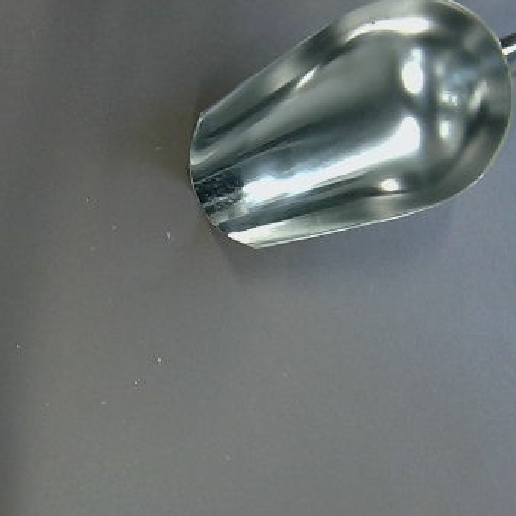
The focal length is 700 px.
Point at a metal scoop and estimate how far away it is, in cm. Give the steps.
Pixel: (372, 123)
Edge pixels: (373, 1), (482, 175)
Size in pixels = √((482 − 373)² + (175 − 1)²) = 205 px
Real size ≈ 9.4 cm
Distance = focal length × real size ÷ size in pixels = 700 × 9.4 ÷ 205 = 32.1 cm
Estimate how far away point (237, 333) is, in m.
0.36
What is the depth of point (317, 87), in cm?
32.7
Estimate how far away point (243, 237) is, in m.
0.35
